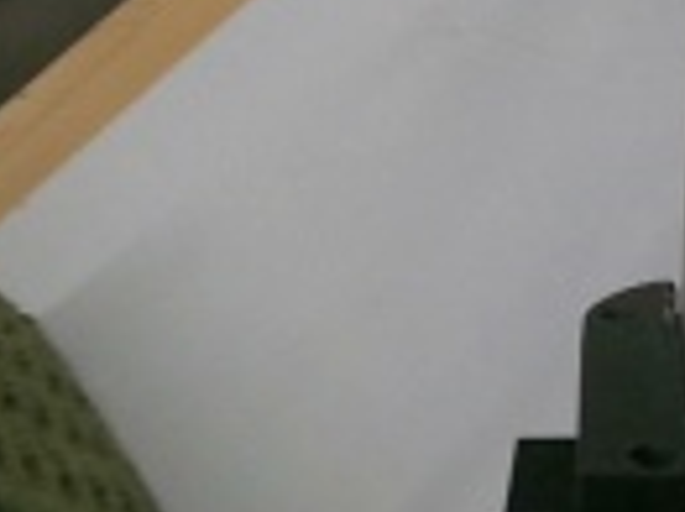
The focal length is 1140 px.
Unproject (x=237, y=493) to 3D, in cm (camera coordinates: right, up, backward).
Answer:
(-2.7, -6.7, -32.9)

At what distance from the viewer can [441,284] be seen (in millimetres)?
336

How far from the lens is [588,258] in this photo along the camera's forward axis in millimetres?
315

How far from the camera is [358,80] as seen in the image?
40.5 centimetres

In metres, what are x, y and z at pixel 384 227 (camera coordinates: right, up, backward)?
(0.015, 0.009, -0.361)

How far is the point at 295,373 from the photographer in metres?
0.345

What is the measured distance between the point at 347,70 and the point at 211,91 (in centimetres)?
5.6

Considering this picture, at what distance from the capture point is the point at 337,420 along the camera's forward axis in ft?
1.073

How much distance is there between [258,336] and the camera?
0.360m

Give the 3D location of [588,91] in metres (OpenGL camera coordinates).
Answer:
(0.077, 0.052, -0.351)

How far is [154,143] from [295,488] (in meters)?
0.165

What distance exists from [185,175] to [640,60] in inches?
6.49

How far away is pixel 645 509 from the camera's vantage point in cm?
7.6

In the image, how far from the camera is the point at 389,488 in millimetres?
306

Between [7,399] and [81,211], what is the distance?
0.127 metres

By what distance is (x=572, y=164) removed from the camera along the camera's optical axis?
33.7cm
